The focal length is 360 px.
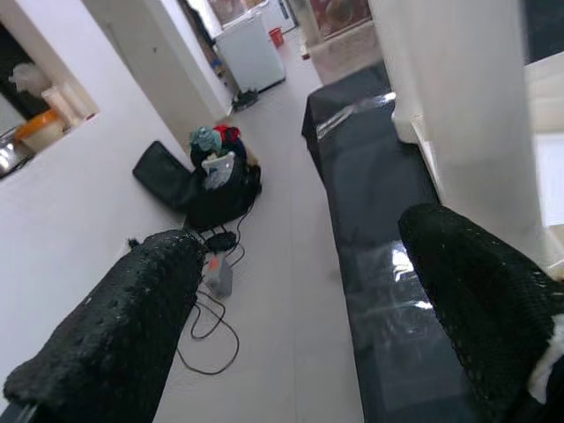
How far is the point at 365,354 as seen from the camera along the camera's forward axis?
0.908 ft

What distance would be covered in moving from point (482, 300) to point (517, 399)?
1.7cm

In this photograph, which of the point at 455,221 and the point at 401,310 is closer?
the point at 455,221

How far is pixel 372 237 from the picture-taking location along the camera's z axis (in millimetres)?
382

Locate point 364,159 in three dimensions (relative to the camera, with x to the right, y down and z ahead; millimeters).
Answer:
(114, -75, 514)

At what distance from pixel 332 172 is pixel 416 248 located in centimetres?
43.7

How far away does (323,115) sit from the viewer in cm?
69.2

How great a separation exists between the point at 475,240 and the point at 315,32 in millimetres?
1297

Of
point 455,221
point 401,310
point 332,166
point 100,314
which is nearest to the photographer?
point 100,314

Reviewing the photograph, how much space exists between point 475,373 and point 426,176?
38.0 centimetres

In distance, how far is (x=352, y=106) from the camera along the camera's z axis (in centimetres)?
65.2

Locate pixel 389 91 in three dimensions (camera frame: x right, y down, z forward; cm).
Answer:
(18.5, -21.2, 62.7)

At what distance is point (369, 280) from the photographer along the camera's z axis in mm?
336

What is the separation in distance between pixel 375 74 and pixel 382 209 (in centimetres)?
42.3

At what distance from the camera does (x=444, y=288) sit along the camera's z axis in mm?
82

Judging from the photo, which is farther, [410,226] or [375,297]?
[375,297]

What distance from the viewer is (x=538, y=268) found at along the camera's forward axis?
0.066m

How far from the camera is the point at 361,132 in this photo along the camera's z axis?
1.878 feet

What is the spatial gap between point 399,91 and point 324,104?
29.6cm

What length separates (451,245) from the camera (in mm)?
79

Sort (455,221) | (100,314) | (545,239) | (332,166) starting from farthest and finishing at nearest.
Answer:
(332,166)
(545,239)
(455,221)
(100,314)

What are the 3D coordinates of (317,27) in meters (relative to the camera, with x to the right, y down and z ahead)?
(0.110, -0.622, 1.201)
